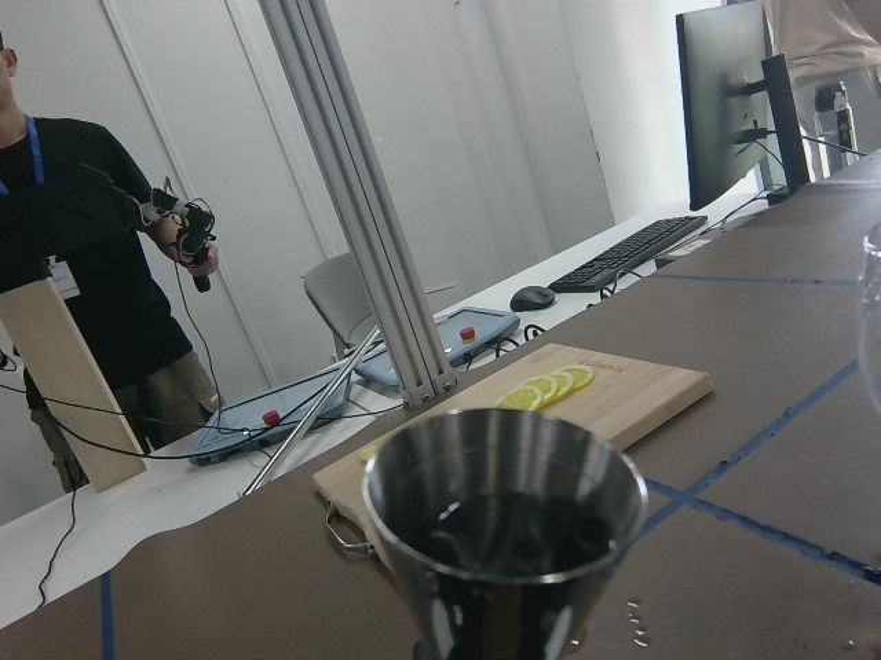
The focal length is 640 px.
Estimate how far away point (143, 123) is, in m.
2.341
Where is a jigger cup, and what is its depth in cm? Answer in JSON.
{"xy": [493, 553], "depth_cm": 20.1}
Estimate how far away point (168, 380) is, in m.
1.574
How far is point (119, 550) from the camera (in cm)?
93.7
